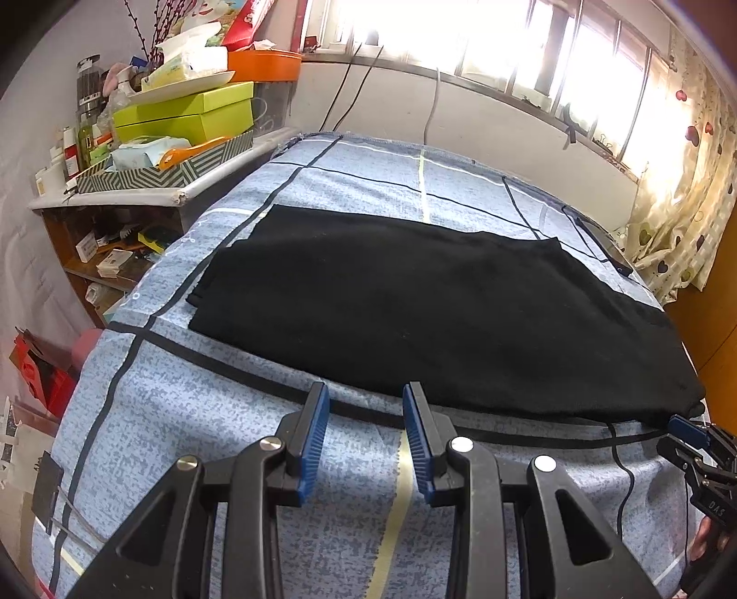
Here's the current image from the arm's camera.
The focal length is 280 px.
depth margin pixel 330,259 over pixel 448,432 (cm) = 11.7
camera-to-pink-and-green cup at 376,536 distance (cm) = not visible
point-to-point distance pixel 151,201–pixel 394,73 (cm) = 60.9
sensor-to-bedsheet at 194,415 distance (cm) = 11.3
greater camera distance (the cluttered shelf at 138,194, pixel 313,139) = pixel 313,139
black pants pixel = 415,314
